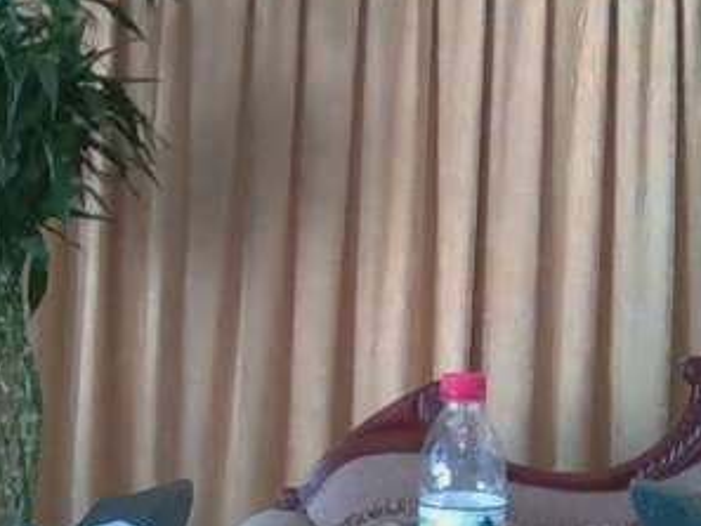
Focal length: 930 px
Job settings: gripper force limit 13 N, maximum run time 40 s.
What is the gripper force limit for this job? The gripper force limit is 13 N.
Let me know the depth of the bottle near (459, 480). I need it in meters. Round it. 0.6
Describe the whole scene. A clear plastic bottle with a red cap stands in front of a piece of upholstered furniture with a curved, carved reddish-brown wooden frame. Long beige curtains hang in folds behind it and fill most of the view. A tall green leafy plant is on the left, and dark cushion-like shapes show along the bottom edge.
Tell me how far into the scene the spot at pixel (140, 343) sits, measured from the camera. I need it in meters. Round it. 2.7
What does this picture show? It shows an indoor room with a red-capped plastic bottle in front of carved wooden furniture, beige curtains and a green plant.
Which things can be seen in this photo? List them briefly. Bottle, curtain, leafy plant, carved-wood sofa, cushions
